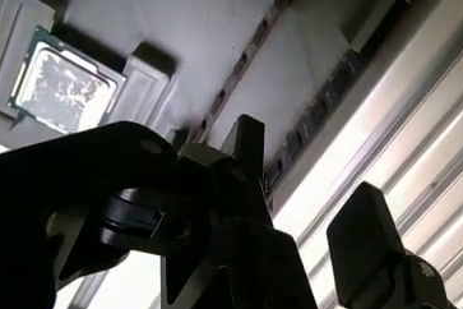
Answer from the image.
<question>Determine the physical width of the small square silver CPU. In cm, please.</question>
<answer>3.7</answer>
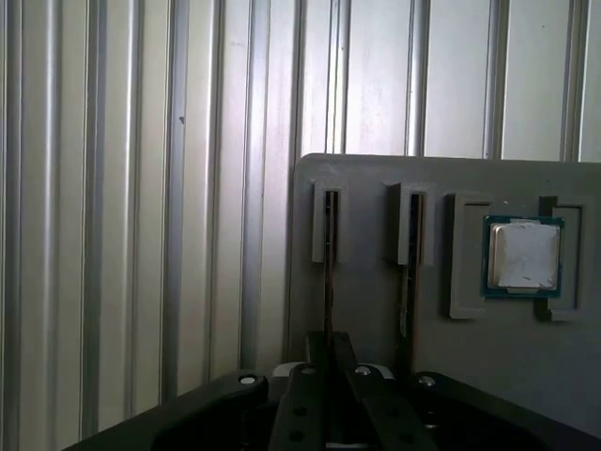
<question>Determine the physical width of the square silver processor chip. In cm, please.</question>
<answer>3.2</answer>
